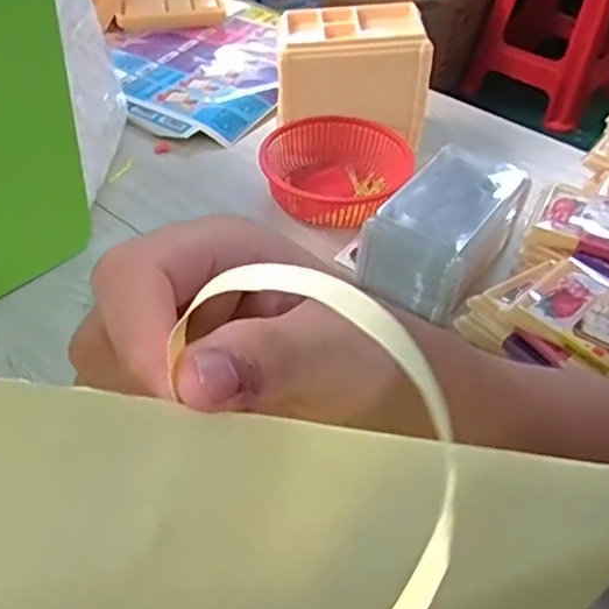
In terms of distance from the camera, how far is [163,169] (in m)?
0.659

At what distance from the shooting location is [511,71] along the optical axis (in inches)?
90.72

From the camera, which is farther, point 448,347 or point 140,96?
point 140,96

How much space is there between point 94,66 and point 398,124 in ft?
0.976

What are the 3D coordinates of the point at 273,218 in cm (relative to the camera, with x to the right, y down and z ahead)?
(-2.9, -7.8, 61.4)

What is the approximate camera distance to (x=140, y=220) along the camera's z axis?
0.602 metres

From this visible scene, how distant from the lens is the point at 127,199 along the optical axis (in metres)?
0.623

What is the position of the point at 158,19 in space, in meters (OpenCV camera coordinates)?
(-0.191, -0.374, 0.867)

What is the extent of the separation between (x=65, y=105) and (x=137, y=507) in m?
0.418

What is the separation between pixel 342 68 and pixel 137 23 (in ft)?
1.227

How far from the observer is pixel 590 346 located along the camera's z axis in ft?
1.427

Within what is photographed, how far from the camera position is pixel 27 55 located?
0.479 metres

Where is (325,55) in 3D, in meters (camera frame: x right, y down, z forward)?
(0.018, -0.228, 0.620)

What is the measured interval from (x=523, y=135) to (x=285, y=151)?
0.263m

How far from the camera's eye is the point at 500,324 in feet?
1.562

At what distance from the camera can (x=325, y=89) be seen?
649mm

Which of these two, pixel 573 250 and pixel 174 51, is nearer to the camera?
pixel 573 250

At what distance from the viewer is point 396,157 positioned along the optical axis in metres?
0.639

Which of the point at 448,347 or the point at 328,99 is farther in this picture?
the point at 328,99

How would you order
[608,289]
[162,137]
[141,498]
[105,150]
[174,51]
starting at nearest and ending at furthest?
[141,498]
[608,289]
[105,150]
[162,137]
[174,51]

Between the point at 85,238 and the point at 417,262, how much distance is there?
283 mm

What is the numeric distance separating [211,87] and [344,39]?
0.200 meters

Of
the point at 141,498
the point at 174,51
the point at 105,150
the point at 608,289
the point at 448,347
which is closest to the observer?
the point at 141,498
